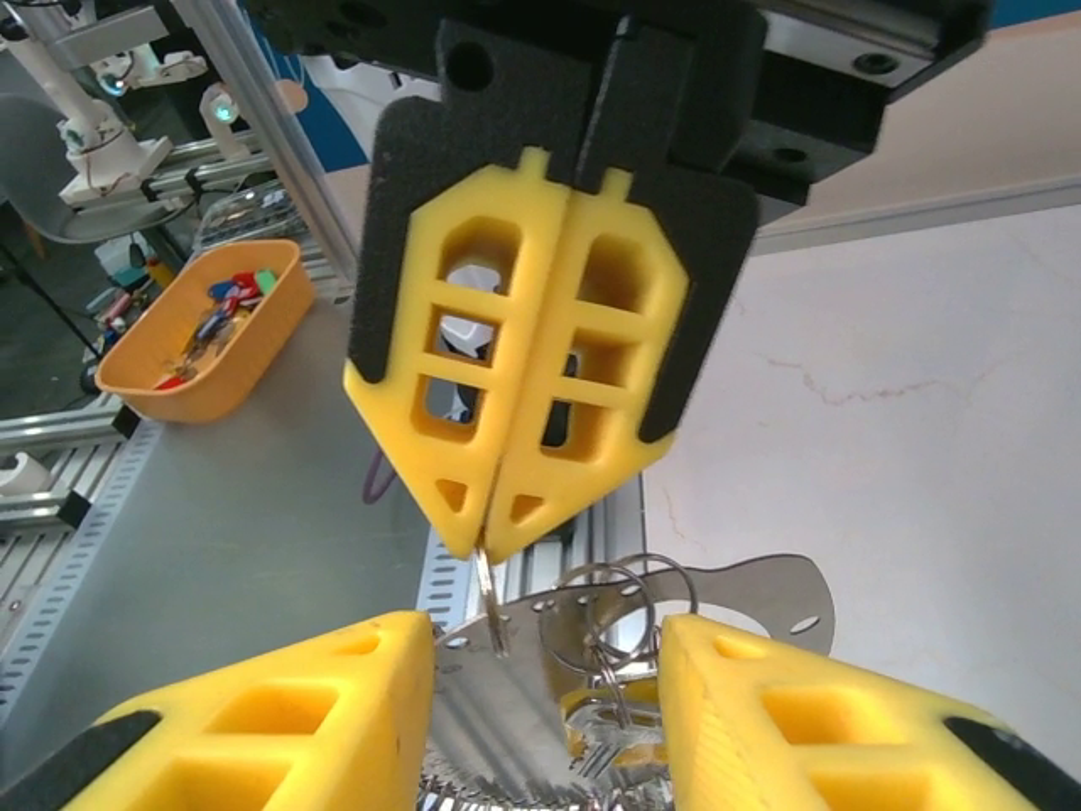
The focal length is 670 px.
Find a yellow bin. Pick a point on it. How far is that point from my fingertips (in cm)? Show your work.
Where the fingertips would meet: at (546, 642), depth ≈ 9.4 cm
Yellow bin: at (141, 362), depth ≈ 73.8 cm
Ahead = object depth − fingertip depth = 73.8 − 9.4 = 64.4 cm
Right of the fingertips ≈ -44.5 cm
Down from the fingertips ≈ -8.2 cm
Distance = √(ahead² + right² + down²) = √(64.4² + (-44.5)² + (-8.2)²) = 78.7 cm
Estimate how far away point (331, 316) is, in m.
0.772
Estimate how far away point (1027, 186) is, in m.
0.664
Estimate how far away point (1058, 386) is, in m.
0.488
